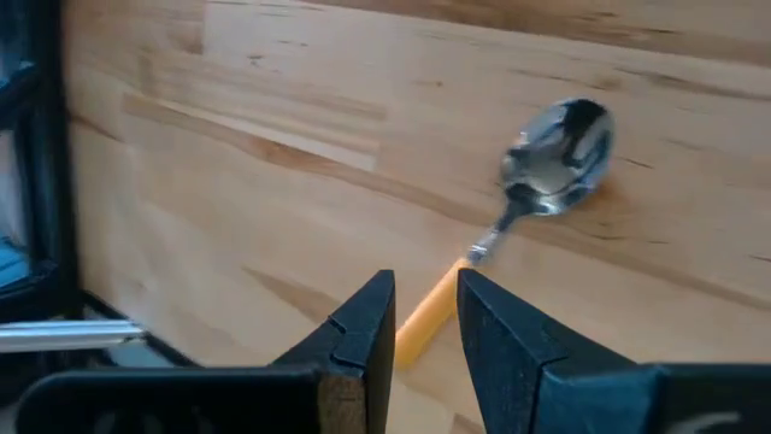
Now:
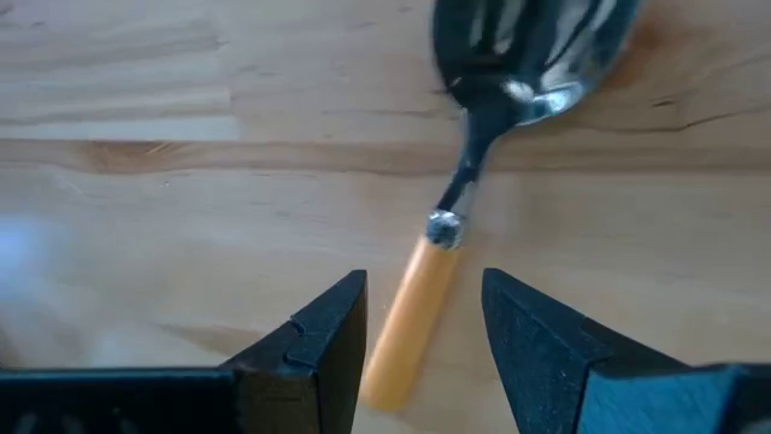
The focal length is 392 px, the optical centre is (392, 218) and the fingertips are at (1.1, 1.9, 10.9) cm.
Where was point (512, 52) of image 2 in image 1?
[540, 179]
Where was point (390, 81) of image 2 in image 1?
[471, 170]
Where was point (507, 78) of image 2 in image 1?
[534, 190]
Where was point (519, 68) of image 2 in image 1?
[541, 187]
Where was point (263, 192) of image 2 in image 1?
[371, 204]
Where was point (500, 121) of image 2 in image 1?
[523, 208]
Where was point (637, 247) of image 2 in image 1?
[578, 297]
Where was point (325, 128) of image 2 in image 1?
[426, 181]
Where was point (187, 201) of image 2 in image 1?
[317, 195]
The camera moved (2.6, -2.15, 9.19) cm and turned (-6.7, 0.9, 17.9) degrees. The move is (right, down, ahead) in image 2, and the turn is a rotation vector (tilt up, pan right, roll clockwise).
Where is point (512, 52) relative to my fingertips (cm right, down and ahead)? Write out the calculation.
In image 1: (540, 179)
Lens distortion: small
Without the rotation = (540, 179) rotated by (6.7, -0.9, -17.9) degrees = (510, 89)
Parallax in y = 89 - 52 = 37 px
Pixels from centre = 89 - 218 = -129 px
Depth = (focal length * move down - pixels from centre * move ahead) / parallax = (392 * (-2.15) - (-129) * 9.19) / 37 = (-842.8 - (-1185.51)) / 37 = 342.71 / 37 = 9.3 cm
Right of the camera = (x - centre x) * depth / focal length = (512 - 392) * 9.3 / 392 = 2.8 cm
Down from the camera = (y - centre y) * depth / focal length = (52 - 218) * 9.3 / 392 = -3.9 cm
From the fingertips = (right, down, depth) - fingertips = (2.8, -3.9, 9.3) - (1.1, 1.9, 10.9) = (1.7, -5.8, -1.6) cm
Would closing now pinch that exact spot? no
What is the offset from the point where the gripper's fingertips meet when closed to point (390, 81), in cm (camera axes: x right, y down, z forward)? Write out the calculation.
In image 1: (471, 170)
Lens distortion: small
Without the rotation = (471, 170) rotated by (6.7, -0.9, -17.9) degrees = (440, 102)
Parallax in x = 440 - 390 = 50 px
Pixels from centre = 440 - 392 = 48 px
Depth = (focal length * move right - pixels from centre * move ahead) / parallax = (392 * 2.6 - 48 * 9.19) / 50 = (1019.2 - 441.12) / 50 = 578.08 / 50 = 11.6 cm
Right of the camera = (x - centre x) * depth / focal length = (390 - 392) * 11.6 / 392 = -0.1 cm
Down from the camera = (y - centre y) * depth / focal length = (81 - 218) * 11.6 / 392 = -4.1 cm
From the fingertips = (right, down, depth) - fingertips = (-0.1, -4.1, 11.6) - (1.1, 1.9, 10.9) = (-1.2, -6.0, 0.7) cm
Would closing now pinch that exact spot? no
